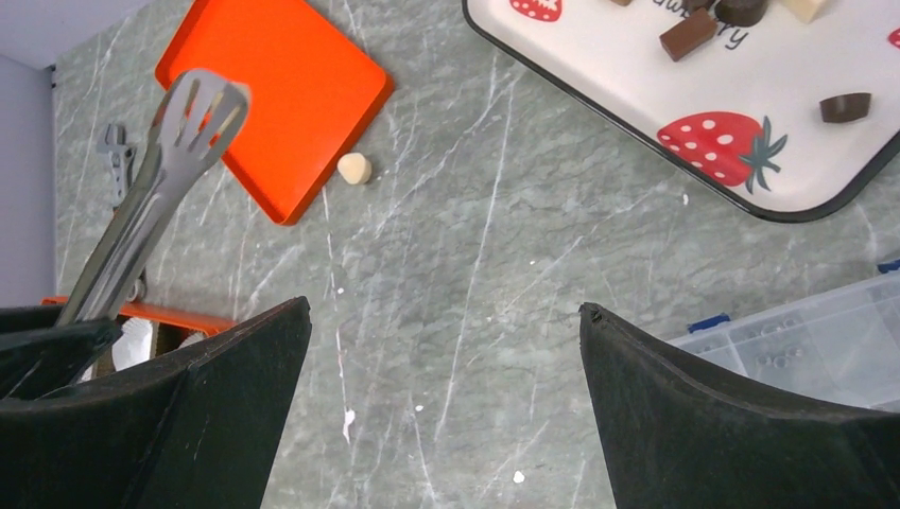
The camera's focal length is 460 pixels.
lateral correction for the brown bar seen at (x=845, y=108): Right
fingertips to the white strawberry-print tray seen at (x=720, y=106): 312 mm
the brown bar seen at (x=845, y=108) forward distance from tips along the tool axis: 187 mm
